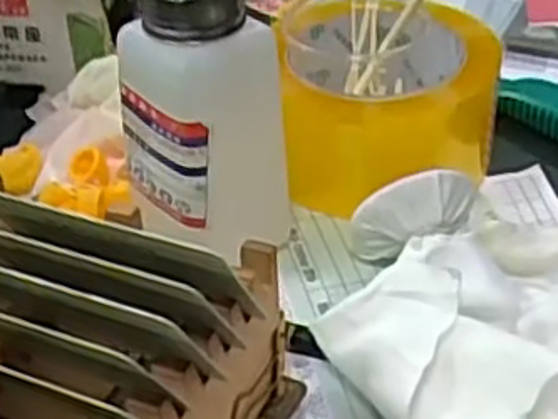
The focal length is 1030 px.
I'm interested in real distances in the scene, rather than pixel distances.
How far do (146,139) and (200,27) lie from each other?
5.3 centimetres

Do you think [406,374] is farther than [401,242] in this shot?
No

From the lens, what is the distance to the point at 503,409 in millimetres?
341

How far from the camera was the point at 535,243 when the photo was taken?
0.411 m

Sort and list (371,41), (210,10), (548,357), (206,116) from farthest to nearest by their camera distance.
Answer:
(371,41)
(206,116)
(210,10)
(548,357)

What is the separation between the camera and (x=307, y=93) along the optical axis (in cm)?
43.4

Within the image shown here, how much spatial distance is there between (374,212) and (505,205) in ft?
0.281

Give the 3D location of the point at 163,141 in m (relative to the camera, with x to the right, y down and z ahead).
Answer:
(-0.044, -0.026, 0.389)

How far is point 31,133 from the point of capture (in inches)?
20.74

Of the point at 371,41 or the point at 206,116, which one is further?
the point at 371,41

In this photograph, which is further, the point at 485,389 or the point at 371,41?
the point at 371,41

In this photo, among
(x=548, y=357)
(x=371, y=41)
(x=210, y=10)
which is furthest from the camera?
(x=371, y=41)

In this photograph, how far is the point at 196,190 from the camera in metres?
0.394

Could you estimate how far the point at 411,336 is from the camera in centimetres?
35.7

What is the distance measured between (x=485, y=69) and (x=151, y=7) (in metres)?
0.155

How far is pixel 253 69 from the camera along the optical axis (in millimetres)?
395

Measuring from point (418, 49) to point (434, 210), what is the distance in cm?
10.1

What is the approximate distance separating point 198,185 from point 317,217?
0.273 feet

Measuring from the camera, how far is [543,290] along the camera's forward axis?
15.93 inches

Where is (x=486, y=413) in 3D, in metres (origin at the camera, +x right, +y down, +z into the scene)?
(0.068, 0.067, 0.343)

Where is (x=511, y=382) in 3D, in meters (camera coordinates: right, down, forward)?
(0.076, 0.057, 0.341)

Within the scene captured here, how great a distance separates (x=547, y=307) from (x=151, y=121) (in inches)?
6.48

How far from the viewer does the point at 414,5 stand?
46.7 cm
